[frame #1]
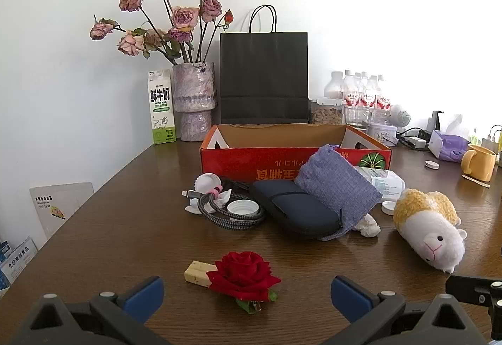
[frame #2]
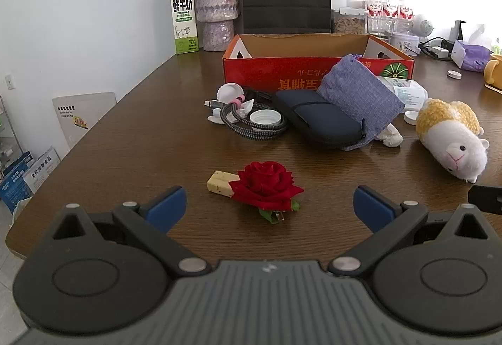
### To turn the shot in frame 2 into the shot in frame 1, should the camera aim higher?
yes

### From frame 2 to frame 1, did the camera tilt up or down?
up

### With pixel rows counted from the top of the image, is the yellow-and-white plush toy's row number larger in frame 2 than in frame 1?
no

